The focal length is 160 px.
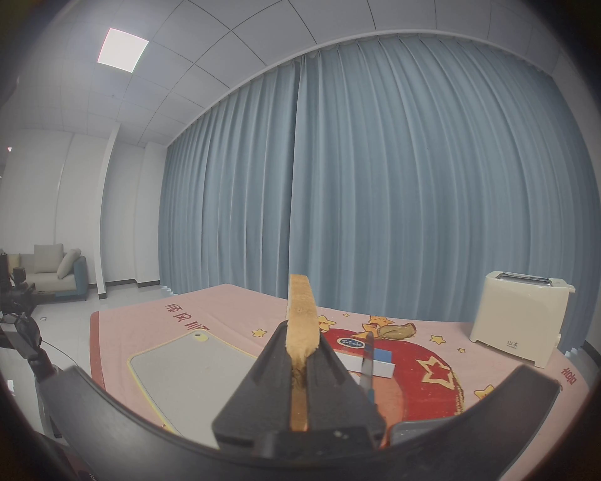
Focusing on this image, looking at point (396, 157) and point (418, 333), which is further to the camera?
point (396, 157)

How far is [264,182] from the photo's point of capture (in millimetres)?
1221

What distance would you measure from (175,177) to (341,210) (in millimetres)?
2758

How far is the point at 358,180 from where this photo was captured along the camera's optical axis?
0.913 metres

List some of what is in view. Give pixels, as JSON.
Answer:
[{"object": "slice", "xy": [302, 313]}]

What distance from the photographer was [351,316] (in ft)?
1.482

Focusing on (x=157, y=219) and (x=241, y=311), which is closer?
(x=241, y=311)

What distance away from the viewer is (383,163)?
0.838m

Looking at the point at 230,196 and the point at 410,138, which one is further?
the point at 230,196

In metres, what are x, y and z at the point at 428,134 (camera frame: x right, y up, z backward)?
(0.766, 0.640, -0.710)

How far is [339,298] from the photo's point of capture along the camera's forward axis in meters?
1.000

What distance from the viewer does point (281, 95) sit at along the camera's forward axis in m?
1.205

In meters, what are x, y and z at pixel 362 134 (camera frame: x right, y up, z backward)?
(0.397, 0.677, -0.887)

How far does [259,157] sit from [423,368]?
1.558 meters

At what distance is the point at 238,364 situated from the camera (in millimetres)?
239

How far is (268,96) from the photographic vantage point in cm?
128.6

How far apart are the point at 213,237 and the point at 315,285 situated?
1201mm

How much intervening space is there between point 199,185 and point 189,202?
0.993 ft
